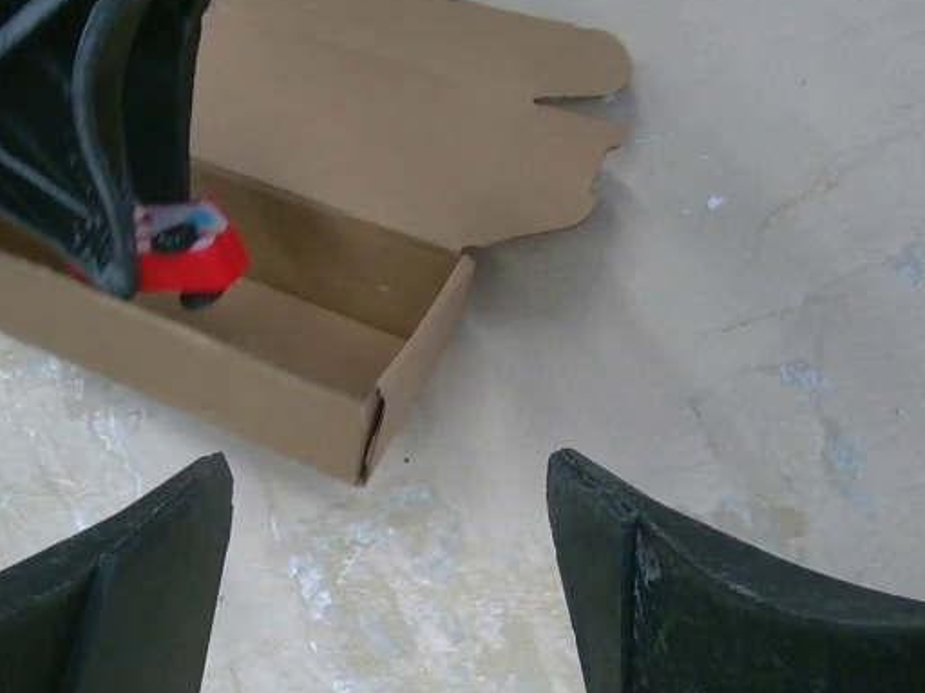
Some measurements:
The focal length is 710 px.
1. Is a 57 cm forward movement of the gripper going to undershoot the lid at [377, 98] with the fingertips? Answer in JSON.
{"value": false}
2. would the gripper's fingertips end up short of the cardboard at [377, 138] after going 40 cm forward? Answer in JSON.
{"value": false}
